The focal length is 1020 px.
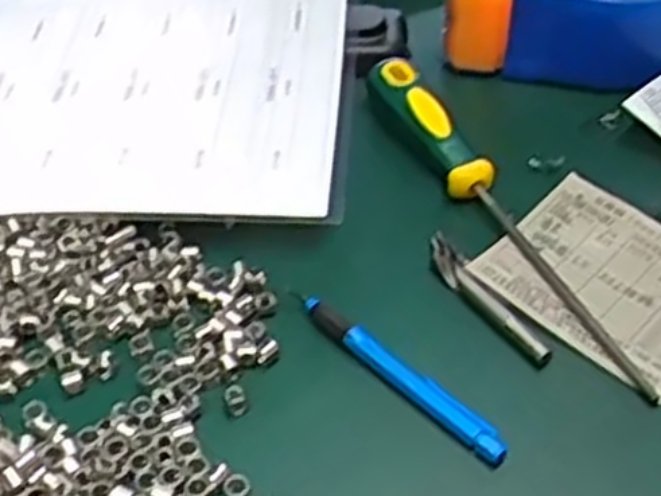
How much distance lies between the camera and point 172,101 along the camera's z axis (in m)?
0.577

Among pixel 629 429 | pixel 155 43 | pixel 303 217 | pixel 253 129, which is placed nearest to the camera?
pixel 629 429

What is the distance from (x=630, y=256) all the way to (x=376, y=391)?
5.97 inches

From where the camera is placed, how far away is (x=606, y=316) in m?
0.479

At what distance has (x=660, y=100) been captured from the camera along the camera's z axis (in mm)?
569

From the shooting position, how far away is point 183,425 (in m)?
0.436

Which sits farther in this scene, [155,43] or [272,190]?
[155,43]

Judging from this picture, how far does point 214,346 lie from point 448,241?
130mm

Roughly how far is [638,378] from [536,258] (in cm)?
8.1

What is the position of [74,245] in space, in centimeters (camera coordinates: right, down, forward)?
(-12.8, -0.1, 50.8)

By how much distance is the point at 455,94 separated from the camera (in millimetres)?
624

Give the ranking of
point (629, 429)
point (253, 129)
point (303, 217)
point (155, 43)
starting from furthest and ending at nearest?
1. point (155, 43)
2. point (253, 129)
3. point (303, 217)
4. point (629, 429)

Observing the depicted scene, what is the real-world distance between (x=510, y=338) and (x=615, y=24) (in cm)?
21.3

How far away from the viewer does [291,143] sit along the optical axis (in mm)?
541

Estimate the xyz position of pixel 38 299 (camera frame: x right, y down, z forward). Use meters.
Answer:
(-0.141, 0.025, 0.487)

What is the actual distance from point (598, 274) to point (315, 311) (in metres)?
0.139

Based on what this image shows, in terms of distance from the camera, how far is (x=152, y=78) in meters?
0.593

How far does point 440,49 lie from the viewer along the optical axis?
0.627m

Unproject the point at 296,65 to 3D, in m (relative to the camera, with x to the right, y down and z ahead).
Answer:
(-0.020, -0.106, 0.591)

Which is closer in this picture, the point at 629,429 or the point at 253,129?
the point at 629,429

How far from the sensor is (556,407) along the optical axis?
0.448m

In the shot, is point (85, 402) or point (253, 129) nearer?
point (85, 402)
